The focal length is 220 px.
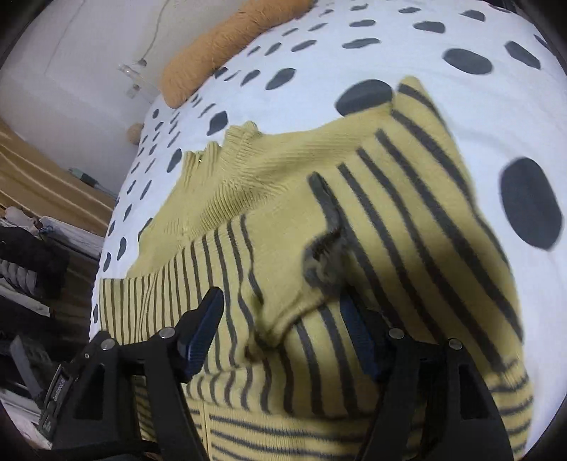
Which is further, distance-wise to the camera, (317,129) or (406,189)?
(317,129)

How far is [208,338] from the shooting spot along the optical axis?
0.288 ft

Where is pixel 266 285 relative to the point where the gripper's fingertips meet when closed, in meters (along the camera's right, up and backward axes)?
(-0.011, 0.002, -0.014)

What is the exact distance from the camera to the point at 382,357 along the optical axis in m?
0.07

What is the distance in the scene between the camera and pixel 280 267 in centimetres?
14.1

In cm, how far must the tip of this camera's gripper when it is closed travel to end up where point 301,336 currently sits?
3.0

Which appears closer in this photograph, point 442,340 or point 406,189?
point 442,340

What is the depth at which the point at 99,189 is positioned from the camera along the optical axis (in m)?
1.57

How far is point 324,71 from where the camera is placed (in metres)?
0.23

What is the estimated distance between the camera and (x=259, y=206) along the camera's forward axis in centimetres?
17.6

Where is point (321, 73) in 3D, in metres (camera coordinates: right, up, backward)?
(0.055, 0.214, -0.233)

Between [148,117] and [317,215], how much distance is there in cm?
143.0

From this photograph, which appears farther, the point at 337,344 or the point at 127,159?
the point at 127,159

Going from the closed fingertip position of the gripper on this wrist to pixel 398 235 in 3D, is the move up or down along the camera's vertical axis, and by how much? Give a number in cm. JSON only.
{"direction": "up", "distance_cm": 3.6}

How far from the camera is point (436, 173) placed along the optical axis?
8.4 cm

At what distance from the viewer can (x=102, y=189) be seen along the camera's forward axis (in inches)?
64.39

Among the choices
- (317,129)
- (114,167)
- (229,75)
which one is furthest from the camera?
(114,167)

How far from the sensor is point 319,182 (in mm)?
145

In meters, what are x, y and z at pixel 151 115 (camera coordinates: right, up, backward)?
(-0.781, 0.716, -1.016)

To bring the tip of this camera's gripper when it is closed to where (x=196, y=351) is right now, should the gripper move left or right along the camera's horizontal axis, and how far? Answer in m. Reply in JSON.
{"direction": "left", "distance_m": 0.035}

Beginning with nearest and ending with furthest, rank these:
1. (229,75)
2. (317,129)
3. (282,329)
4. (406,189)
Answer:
(406,189) < (282,329) < (317,129) < (229,75)

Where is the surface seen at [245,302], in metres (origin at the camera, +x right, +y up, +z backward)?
(-0.025, -0.049, -0.148)

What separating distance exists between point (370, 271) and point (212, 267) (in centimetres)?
13.2

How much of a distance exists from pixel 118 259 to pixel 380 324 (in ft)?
1.88

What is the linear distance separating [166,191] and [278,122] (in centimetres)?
26.9

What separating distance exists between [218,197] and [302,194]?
8.6cm

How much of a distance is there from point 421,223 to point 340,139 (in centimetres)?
9.4
